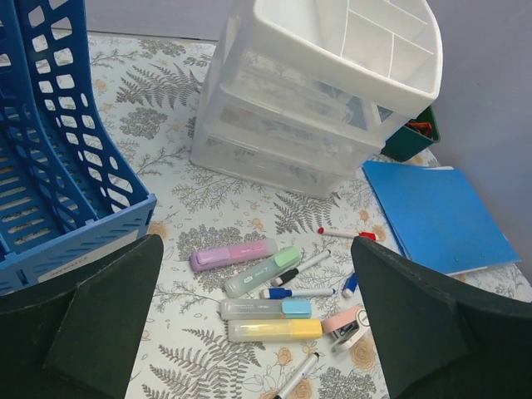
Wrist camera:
**Question:** Should the robot move its gripper left or right to line up with the black pen seen at <295, 378>?
**Answer:** right

**Question:** What horizontal direction, left or right, takes the purple highlighter seen at <233, 253> to the small pink dispenser seen at <345, 322> in this picture?
**Answer:** right

**Question:** If only the gripper can move, must it move right to line up with the blue pen seen at <301, 293>?
**Answer:** Yes.

**Question:** I need the image direction: is the small pink dispenser seen at <345, 322> up or down from the purple highlighter seen at <233, 253> in this shot?
**Answer:** down

**Question:** From the gripper's fingertips, is the blue cap seen at <297, 308> at most 20 cm away in a straight line?
**Answer:** No.

**Question:** To bring the blue cap seen at <297, 308> over to the black pen seen at <295, 378>, does the robot need to move it down or up in the image?
**Answer:** down

**Question:** With a forward move of 30 cm, do the fingertips end up beyond where they'd be level with the purple highlighter seen at <233, 253>?
**Answer:** Yes.

**Question:** Moving 17 cm along the pointing direction, do the gripper's fingertips undershoot the blue pen seen at <301, 293>?
**Answer:** No.

